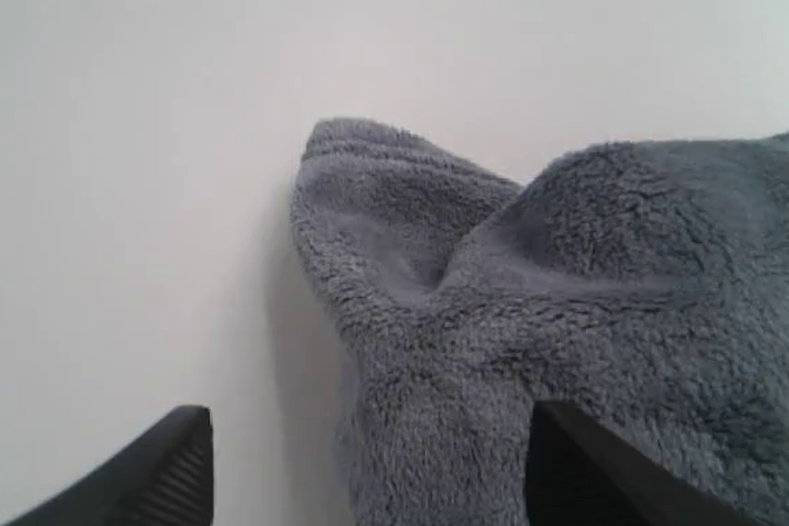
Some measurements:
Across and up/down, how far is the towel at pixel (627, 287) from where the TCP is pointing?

right: 5.7cm / up: 2.1cm

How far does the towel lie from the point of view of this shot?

15.1cm

